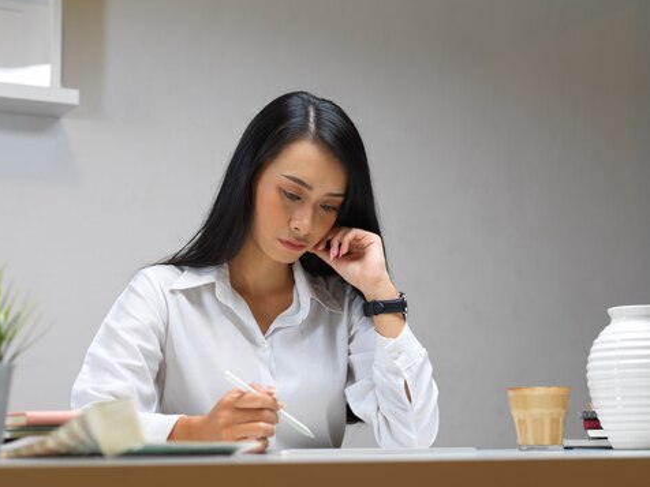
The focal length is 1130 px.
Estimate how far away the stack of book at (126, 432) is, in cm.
98.2
